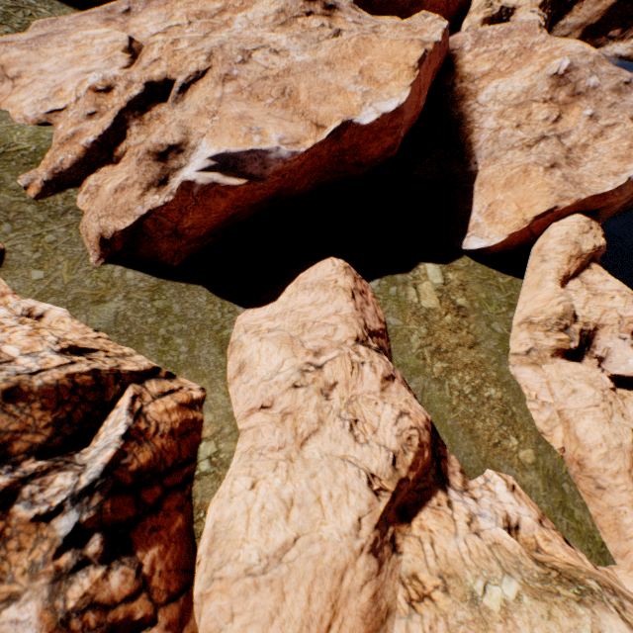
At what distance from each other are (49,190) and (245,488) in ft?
75.3

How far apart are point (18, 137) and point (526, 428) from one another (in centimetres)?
3904

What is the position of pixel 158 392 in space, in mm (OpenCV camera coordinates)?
(-7387, 3543, 14820)

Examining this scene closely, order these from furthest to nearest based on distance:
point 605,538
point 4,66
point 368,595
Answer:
point 4,66 → point 605,538 → point 368,595

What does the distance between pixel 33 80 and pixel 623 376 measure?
162 ft

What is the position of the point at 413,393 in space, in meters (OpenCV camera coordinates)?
(5.76, 4.53, 18.70)

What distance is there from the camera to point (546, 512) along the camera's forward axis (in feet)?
54.0

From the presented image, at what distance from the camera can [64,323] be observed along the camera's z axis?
1675cm

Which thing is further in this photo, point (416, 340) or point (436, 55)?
point (436, 55)

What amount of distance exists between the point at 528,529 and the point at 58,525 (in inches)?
738

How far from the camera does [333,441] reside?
13930 millimetres

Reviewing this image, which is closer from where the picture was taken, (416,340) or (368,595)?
(368,595)

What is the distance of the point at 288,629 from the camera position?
1067 centimetres

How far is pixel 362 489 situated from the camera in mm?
12828

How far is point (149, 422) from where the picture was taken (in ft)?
42.5

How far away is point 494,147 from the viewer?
29375mm

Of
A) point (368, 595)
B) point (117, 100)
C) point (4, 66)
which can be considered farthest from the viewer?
point (4, 66)

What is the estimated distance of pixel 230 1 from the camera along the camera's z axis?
115 ft

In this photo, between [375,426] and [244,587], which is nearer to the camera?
[244,587]

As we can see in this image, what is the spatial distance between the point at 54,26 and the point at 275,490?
153ft

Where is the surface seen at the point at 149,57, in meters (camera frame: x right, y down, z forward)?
(-13.07, -20.29, 24.83)

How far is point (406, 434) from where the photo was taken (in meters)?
13.8

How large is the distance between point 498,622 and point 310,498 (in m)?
7.61
